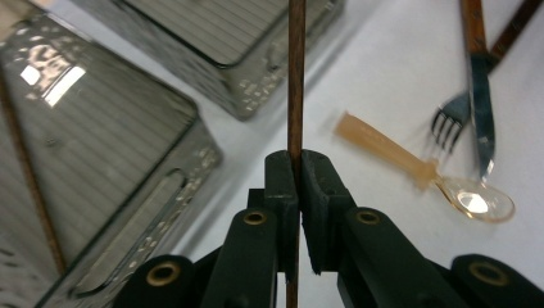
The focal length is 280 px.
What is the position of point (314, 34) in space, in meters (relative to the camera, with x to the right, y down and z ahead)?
(0.036, -0.100, 0.231)

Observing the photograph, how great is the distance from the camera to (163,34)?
0.562 ft

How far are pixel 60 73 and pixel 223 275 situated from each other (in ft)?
0.940

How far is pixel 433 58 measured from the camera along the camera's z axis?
238 millimetres

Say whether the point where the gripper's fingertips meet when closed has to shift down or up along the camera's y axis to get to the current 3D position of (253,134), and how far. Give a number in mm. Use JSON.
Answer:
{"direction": "up", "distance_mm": 24}

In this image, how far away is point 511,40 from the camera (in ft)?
0.752

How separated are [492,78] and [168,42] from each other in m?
0.255

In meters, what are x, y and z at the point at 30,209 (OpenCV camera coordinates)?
(-0.187, 0.043, 0.214)

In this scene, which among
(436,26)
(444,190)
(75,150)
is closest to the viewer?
(444,190)

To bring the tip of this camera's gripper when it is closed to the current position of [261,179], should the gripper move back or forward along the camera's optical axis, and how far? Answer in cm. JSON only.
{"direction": "forward", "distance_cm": 10.1}

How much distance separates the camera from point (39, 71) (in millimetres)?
253

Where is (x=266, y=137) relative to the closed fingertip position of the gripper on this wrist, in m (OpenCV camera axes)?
(-0.014, -0.021, 0.111)

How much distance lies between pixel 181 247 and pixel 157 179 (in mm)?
77

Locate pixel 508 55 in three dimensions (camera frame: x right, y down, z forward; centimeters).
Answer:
(20.1, -8.4, 23.4)

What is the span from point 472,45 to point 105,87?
31.4 centimetres

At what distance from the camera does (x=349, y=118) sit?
0.214 meters

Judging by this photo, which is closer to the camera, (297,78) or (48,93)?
(297,78)

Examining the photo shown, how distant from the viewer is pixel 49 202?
215 mm

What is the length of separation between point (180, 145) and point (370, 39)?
0.195 m

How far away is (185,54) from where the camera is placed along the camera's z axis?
18.0 cm

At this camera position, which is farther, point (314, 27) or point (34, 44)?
point (34, 44)

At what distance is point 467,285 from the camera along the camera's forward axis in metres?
0.053

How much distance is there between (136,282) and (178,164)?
11.0 centimetres

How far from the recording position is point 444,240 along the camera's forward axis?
193mm

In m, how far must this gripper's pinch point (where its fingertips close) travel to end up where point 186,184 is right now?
0.097

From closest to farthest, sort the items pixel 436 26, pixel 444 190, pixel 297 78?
1. pixel 297 78
2. pixel 444 190
3. pixel 436 26

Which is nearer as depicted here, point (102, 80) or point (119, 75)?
point (119, 75)
